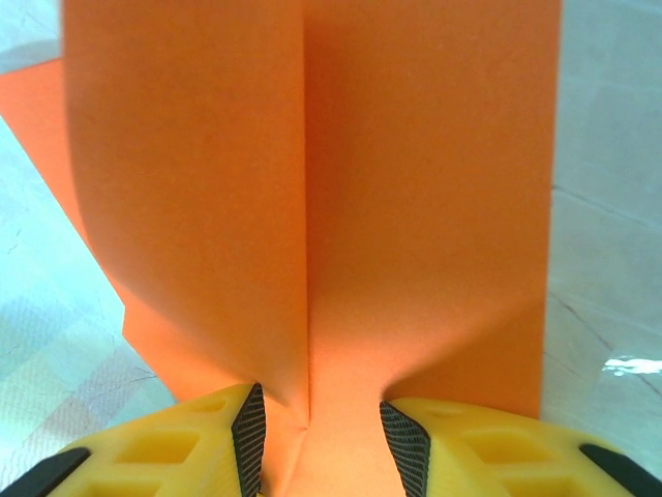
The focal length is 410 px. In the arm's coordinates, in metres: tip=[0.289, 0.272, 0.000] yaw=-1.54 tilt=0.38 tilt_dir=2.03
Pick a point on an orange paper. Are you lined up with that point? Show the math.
Orange paper: pixel (373, 261)
Going straight down, the gripper lands at: (332, 403)
Gap right in the picture ≈ 0.008 m
Gap up in the picture ≈ 0.047 m
Picture right, in the arm's axes = (cos(yaw), sin(yaw)) = (cos(-1.54), sin(-1.54)) = (0.031, -1.000)
Picture up, in the arm's axes = (-sin(yaw), cos(yaw)) = (1.000, 0.031)
Move = gap right × picture right + gap up × picture up = 0.008 × (0.031, -1.000) + 0.047 × (1.000, 0.031) = (0.047, -0.007) m
New position = tip + move = (0.289, 0.272) + (0.047, -0.007) = (0.336, 0.265) m
Distance to move = √(0.047² + (-0.007)²) = 0.048 m
Lined up (within 0.02 m)? 0.048 ≥ 0.02, so no
